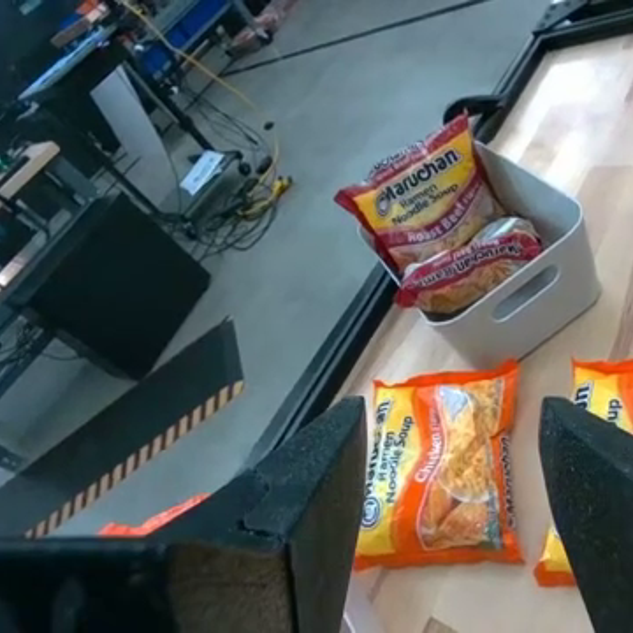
1. Moving sideways, through which edge could the packet at (438, 510) leave the frame only after the longer trip: left or right?
Left
2. Tapping the white bin at (551, 291) on its right edge sends it which way, toward the centre or away from the centre of the image?
Toward the centre
